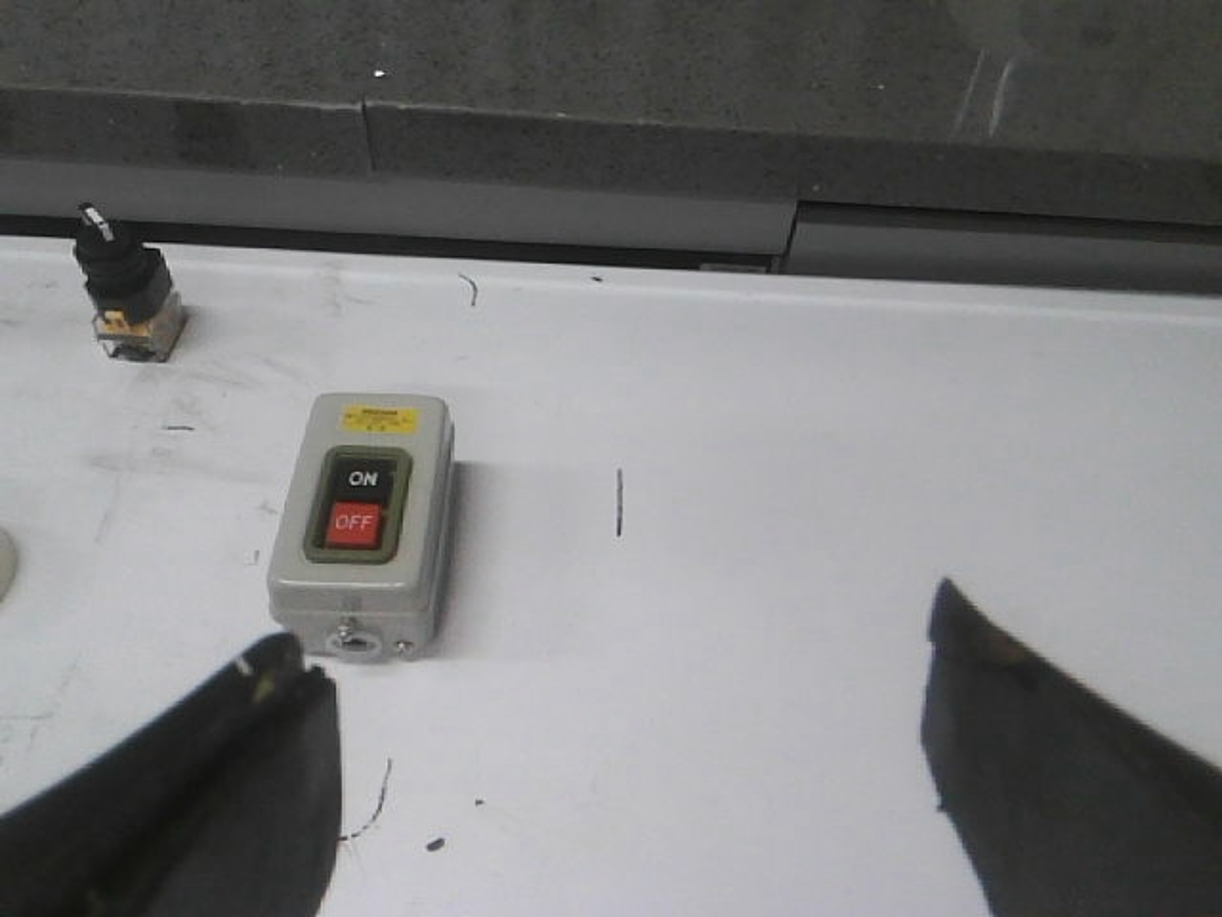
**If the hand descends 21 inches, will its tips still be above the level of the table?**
nope

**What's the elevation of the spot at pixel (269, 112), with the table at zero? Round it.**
4 inches

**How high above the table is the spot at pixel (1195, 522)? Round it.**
0 inches

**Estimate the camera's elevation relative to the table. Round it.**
14 inches

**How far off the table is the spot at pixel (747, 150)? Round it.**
3 inches

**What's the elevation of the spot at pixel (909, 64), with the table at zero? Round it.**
4 inches

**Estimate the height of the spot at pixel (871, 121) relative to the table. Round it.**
4 inches

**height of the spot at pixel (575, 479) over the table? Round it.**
0 inches

